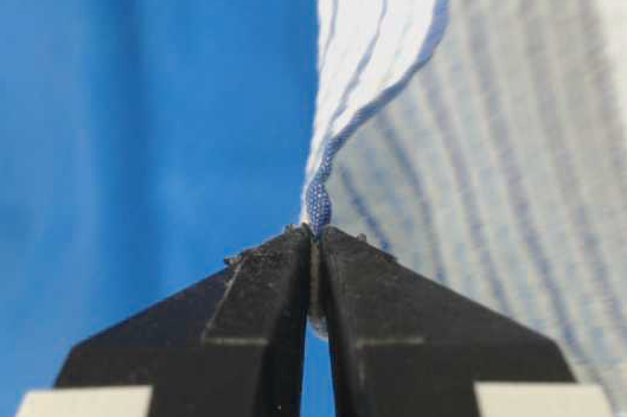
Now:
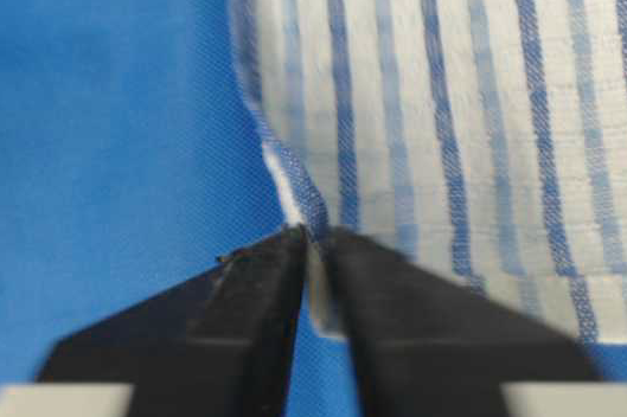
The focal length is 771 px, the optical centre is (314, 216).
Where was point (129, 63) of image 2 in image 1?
[37, 232]
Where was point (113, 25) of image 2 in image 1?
[27, 204]
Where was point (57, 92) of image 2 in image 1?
out of view
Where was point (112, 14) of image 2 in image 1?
[27, 196]
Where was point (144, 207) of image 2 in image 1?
[39, 341]
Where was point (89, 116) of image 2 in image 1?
[2, 270]
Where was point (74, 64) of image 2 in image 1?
out of view
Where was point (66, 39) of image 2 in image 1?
out of view
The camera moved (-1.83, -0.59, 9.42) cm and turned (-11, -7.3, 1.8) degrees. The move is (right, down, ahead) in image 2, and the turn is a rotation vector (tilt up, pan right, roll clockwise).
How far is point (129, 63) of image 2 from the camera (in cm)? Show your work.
In image 1: (37, 232)
Lens distortion: small
Without the rotation = (37, 232) rotated by (11, 7.3, -1.8) degrees = (139, 92)
Parallax in y = 92 - 63 = 29 px
Pixels from centre = 92 - 216 = -124 px
Depth = (focal length × move down - pixels from centre × move ahead) / parallax = (771 × (-0.59) - (-124) × 9.42) / 29 = (-454.89 - (-1168.08)) / 29 = 713.19 / 29 = 24.6 cm
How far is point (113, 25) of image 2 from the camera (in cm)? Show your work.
In image 1: (27, 204)
Lens distortion: small
Without the rotation = (27, 204) rotated by (11, 7.3, -1.8) degrees = (127, 64)
Parallax in y = 64 - 25 = 39 px
Pixels from centre = 64 - 216 = -152 px
Depth = (focal length × move down - pixels from centre × move ahead) / parallax = (771 × (-0.59) - (-152) × 9.42) / 39 = (-454.89 - (-1431.84)) / 39 = 976.95 / 39 = 25.1 cm
